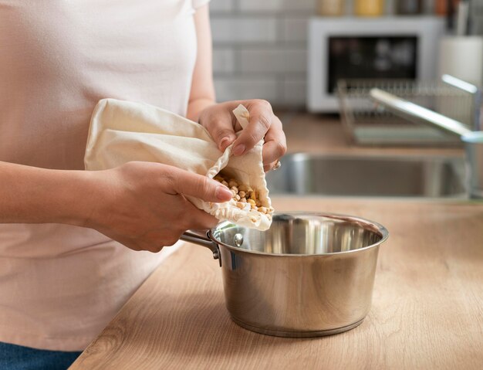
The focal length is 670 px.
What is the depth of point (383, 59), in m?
1.878
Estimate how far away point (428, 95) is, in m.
1.762
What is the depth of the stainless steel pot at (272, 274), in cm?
62.5
